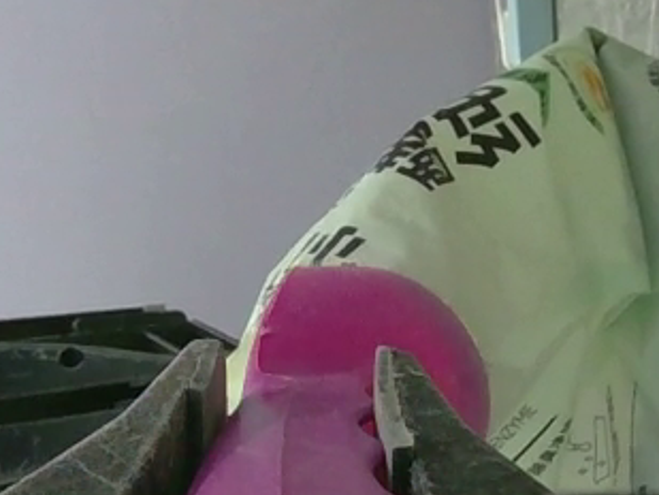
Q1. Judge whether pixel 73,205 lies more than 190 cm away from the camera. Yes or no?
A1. no

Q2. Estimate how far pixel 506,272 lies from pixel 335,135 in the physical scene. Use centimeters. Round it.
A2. around 60 cm

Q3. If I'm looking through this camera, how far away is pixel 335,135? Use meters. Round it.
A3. around 0.83 m

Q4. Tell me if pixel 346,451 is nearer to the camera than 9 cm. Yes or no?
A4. no

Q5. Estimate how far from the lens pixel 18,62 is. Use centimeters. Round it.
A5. around 80 cm

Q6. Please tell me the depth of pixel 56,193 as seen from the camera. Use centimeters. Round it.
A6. around 83 cm

